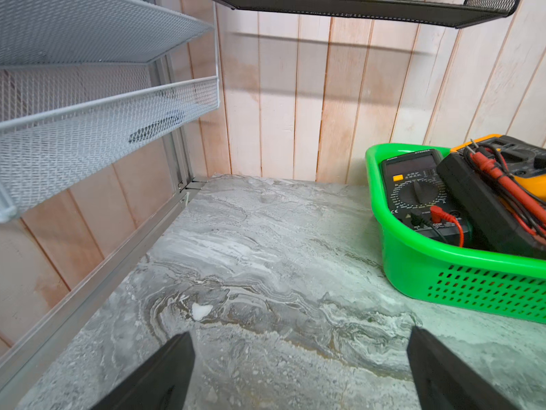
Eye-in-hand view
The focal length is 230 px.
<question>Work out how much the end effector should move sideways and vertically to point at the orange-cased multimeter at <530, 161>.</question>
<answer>9.9 inches to the right / 0.8 inches up</answer>
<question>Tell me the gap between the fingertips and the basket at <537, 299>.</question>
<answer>Roughly 9.9 inches</answer>
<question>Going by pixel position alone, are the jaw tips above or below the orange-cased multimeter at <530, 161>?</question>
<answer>Below</answer>
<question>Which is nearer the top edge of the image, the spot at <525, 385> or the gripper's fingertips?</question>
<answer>The gripper's fingertips</answer>
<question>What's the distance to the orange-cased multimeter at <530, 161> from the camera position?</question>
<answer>Roughly 9.8 inches</answer>
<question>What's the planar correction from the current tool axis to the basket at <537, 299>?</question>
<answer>8.7 inches to the right / 3.0 inches down</answer>
